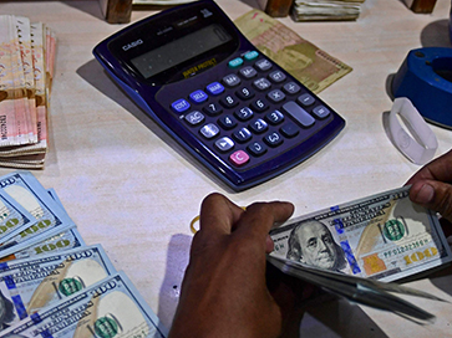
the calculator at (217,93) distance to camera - 0.860 m
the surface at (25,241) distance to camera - 0.765 m
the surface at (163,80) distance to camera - 0.865 m
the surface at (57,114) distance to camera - 0.861 m
